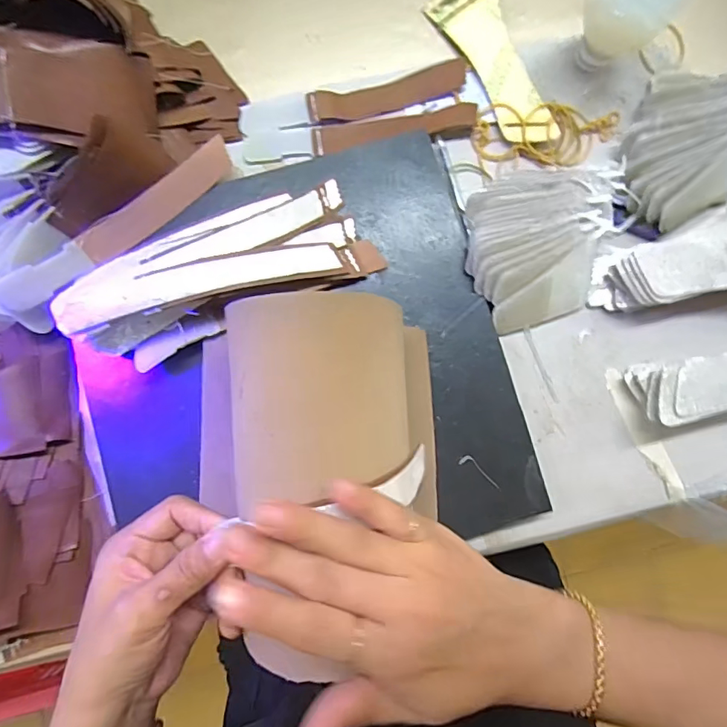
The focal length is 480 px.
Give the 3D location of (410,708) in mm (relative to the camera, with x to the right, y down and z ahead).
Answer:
(20, 146, 203)

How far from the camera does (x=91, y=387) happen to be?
0.35m

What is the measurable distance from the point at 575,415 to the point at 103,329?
1.152ft

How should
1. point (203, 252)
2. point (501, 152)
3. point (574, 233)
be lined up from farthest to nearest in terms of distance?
1. point (501, 152)
2. point (574, 233)
3. point (203, 252)

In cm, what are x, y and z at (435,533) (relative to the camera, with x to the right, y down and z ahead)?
(3.5, 8.3, 23.3)

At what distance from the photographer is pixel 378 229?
1.190 ft

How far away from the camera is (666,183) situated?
350 millimetres

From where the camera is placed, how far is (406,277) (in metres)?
0.36

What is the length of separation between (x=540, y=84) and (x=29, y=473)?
0.49 metres

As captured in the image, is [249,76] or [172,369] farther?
[249,76]

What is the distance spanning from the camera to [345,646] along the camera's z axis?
0.20 metres

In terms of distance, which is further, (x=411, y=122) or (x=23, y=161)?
(x=411, y=122)

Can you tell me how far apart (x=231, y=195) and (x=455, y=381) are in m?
0.22

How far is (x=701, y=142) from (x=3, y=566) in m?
0.58

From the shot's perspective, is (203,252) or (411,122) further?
(411,122)

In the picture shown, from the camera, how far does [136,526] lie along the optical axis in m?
0.26

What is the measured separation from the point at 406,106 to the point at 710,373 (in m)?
0.31

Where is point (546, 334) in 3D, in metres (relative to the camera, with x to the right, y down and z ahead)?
(0.145, -0.023, 0.380)

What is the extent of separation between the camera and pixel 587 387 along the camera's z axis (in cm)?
37.9

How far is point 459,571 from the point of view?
0.735 ft

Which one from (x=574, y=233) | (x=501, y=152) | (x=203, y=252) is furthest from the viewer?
(x=501, y=152)

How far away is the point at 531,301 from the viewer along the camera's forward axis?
1.185 feet

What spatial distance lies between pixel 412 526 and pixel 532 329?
0.714 feet
